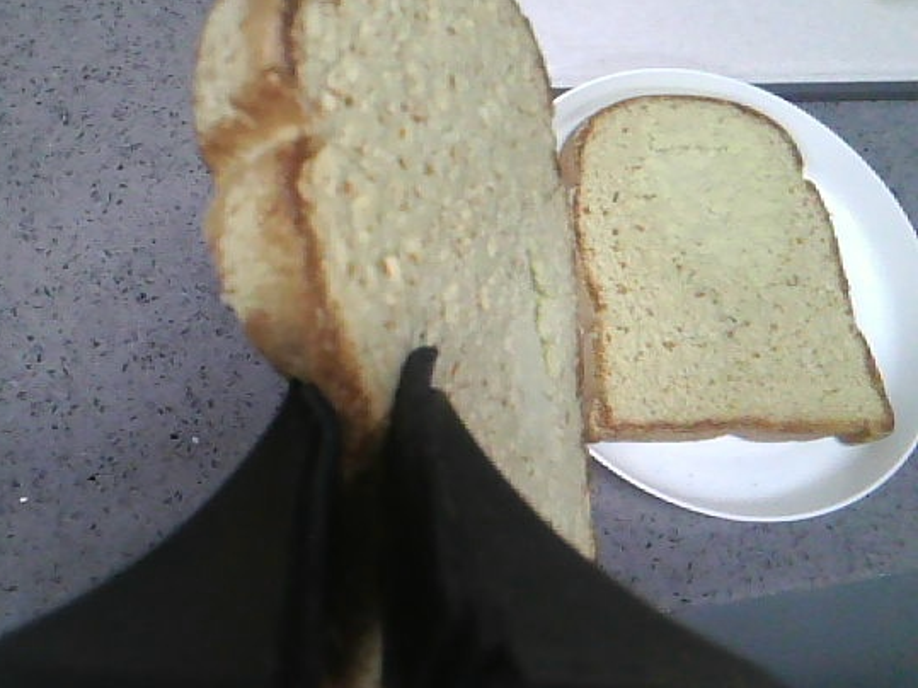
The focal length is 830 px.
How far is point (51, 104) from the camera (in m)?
0.328
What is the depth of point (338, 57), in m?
0.113
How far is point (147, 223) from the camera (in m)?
0.314
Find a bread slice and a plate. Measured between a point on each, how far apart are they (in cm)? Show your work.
Bread slice: pixel (722, 331), depth: about 29.7 cm
Plate: pixel (731, 479), depth: about 30.1 cm
Offset in the image plane: about 5.3 cm
Depth offset = 30.1 - 29.7 = 0.4 cm
Total distance = sqrt(offset in the image plane^2 + depth offset^2) = sqrt(5.3^2 + 0.4^2) = 5.3 cm
